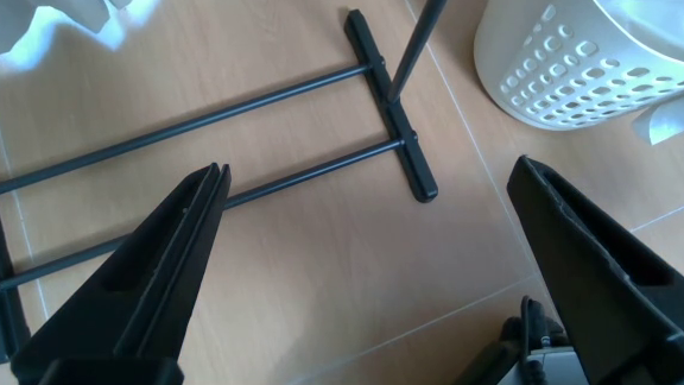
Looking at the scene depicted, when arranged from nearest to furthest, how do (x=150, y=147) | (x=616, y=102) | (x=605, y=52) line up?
(x=605, y=52) < (x=616, y=102) < (x=150, y=147)

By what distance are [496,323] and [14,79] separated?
100.5 centimetres

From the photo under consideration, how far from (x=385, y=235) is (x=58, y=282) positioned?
0.578 meters

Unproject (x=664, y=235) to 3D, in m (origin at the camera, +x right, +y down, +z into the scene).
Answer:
(0.630, 0.085, 0.754)

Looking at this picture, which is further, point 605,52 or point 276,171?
point 276,171

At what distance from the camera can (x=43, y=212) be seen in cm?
68.3

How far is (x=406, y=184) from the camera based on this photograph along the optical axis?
739mm

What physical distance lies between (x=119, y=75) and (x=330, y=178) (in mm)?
454

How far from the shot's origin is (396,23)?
807mm

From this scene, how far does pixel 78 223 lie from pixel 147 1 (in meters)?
0.457

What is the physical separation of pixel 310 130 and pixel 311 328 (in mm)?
364

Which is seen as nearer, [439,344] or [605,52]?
[605,52]

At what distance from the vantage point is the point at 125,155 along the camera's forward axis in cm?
71.1

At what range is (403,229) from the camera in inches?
28.40

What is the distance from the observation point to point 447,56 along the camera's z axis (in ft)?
2.624

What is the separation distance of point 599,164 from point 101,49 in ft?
3.312

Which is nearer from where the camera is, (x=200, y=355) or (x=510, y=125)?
(x=200, y=355)

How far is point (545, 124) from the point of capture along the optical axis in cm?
74.2

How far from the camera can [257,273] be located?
0.687 metres

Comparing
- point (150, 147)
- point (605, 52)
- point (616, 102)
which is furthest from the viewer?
point (150, 147)

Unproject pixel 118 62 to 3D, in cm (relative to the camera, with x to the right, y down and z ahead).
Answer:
(-43.4, -25.3, 74.4)

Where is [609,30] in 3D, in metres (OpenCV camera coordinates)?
(0.322, -0.195, 0.462)

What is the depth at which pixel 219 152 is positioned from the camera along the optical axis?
2.380 ft
